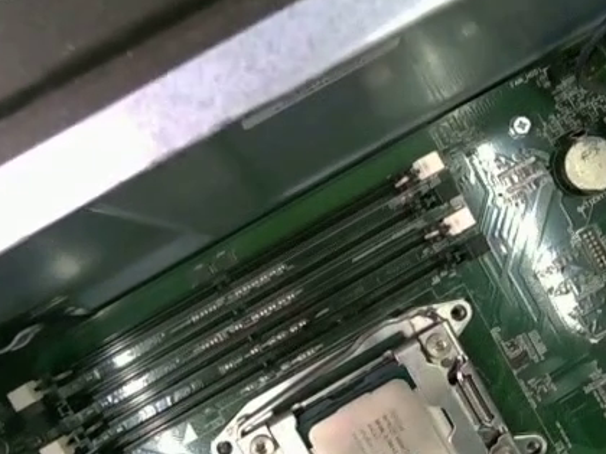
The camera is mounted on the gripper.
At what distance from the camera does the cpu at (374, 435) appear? 18.9 centimeters
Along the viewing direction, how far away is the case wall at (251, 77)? 5.3 centimeters
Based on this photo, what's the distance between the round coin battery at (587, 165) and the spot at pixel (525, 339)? 6.6 centimeters
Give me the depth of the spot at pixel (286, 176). 16.4 centimeters
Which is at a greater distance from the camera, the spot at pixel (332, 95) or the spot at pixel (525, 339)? the spot at pixel (525, 339)
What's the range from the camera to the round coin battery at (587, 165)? 19.6 centimeters
